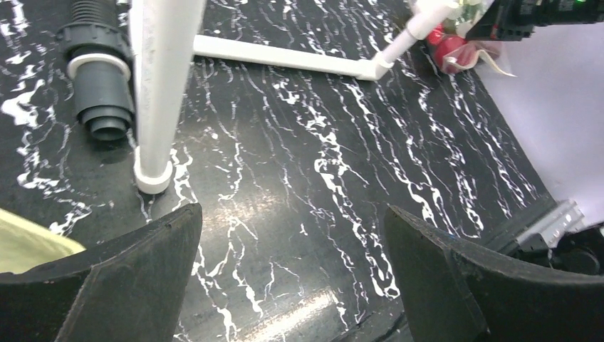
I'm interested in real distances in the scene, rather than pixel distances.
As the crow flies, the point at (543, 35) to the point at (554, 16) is eleven inches.
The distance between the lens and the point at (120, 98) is twelve inches.
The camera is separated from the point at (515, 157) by twenty-six inches.
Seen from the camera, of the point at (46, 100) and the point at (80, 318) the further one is the point at (46, 100).
